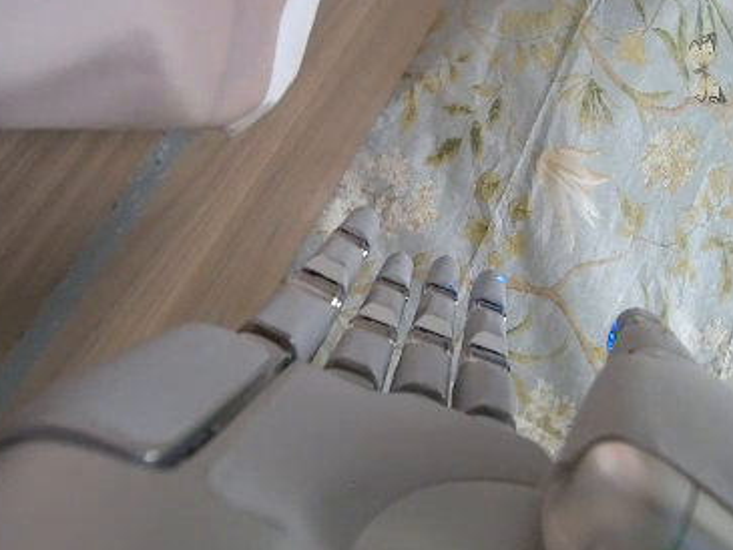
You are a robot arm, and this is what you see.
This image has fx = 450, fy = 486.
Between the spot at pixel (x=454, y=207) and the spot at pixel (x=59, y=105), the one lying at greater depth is the spot at pixel (x=454, y=207).
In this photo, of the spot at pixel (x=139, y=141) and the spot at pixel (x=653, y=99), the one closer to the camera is the spot at pixel (x=139, y=141).
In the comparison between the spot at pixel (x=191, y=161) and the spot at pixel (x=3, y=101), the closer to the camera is the spot at pixel (x=3, y=101).
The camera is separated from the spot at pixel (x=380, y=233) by 503 millimeters.
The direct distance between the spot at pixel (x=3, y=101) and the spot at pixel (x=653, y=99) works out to 593 millimeters.
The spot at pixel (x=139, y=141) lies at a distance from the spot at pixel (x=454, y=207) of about 345 millimeters.
